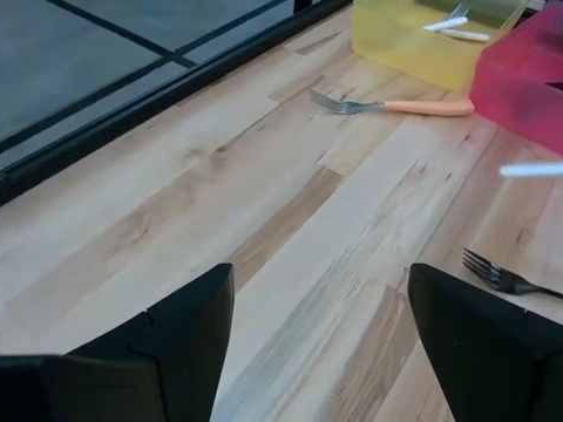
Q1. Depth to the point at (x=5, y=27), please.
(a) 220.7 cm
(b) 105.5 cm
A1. (a) 220.7 cm

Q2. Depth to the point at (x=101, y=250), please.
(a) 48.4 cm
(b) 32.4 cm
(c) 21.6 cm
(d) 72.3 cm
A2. (b) 32.4 cm

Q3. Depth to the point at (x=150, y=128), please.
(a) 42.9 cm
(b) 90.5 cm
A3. (a) 42.9 cm

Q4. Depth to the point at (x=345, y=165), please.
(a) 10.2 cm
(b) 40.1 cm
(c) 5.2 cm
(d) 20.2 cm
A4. (b) 40.1 cm

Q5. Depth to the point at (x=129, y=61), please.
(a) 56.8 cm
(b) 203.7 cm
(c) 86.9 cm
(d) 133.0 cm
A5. (b) 203.7 cm

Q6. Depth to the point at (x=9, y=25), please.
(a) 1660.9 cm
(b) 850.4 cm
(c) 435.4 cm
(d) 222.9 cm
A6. (d) 222.9 cm

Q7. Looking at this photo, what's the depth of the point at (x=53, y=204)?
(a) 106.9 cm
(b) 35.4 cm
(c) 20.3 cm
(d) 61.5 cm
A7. (b) 35.4 cm

